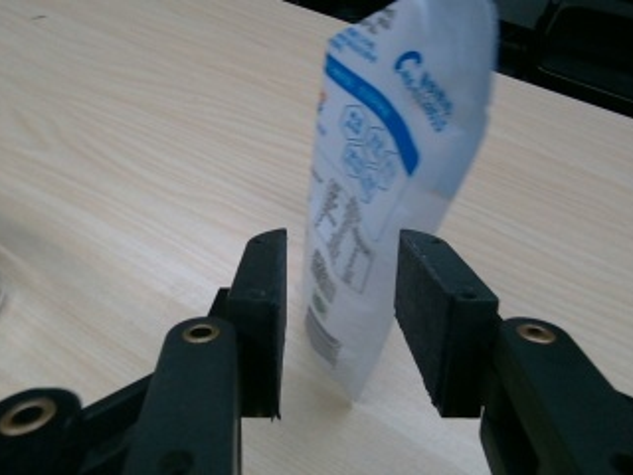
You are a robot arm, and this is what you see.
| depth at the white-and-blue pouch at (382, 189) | 0.140 m |
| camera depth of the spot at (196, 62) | 0.430 m |
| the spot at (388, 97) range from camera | 0.131 m |
